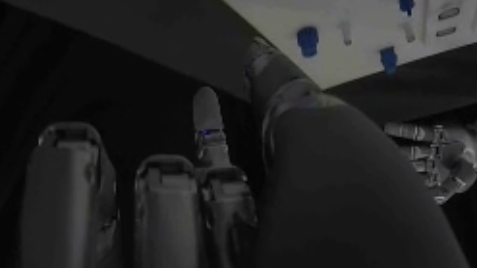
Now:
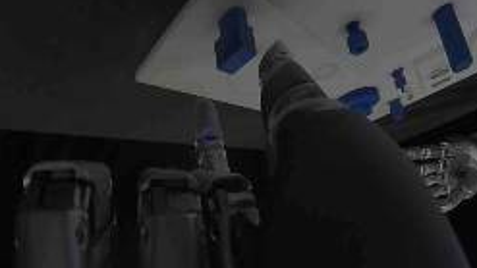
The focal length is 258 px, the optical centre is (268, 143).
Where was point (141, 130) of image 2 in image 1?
[63, 1]
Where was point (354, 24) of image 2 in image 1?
out of view
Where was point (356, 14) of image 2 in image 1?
out of view
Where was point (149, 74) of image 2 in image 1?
out of view
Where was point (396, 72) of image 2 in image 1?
out of view
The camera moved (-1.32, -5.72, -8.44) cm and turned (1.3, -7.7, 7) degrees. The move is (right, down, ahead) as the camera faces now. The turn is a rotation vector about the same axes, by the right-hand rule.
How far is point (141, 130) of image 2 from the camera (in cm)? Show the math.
Same point in image 1: (63, 1)
Lens distortion: too large to triangulate
Estimated depth ≈ 26.5 cm
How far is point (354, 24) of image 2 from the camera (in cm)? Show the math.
Same point in image 1: out of view, so can't triangulate
Estimated depth ≈ 15.1 cm
